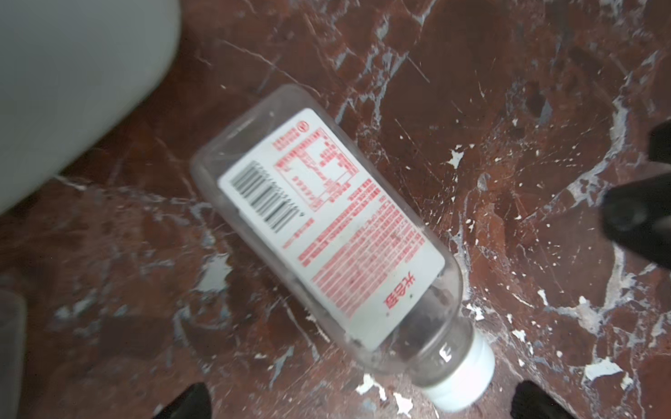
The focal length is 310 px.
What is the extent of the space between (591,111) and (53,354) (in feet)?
1.143

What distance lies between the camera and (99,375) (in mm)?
156

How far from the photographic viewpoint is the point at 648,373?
7.02 inches

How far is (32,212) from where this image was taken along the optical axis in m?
0.167

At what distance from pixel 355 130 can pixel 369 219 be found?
0.247 feet

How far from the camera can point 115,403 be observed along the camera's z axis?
154mm

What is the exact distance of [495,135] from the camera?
0.649 ft

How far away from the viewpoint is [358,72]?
196mm

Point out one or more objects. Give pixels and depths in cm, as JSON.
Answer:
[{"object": "red-labelled bottle", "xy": [329, 237], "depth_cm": 12.9}]

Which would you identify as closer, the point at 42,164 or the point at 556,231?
the point at 42,164

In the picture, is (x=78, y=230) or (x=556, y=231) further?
(x=556, y=231)

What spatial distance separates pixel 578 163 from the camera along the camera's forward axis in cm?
20.0

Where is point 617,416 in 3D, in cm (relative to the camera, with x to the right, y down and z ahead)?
(17.8, 12.3, 17.2)

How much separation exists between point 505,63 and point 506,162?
66 millimetres

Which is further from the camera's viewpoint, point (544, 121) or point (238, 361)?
point (544, 121)

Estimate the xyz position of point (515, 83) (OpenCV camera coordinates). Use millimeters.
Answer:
(126, -82, 206)

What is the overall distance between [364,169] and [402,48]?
0.357 ft

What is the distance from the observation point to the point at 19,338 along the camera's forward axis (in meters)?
0.156
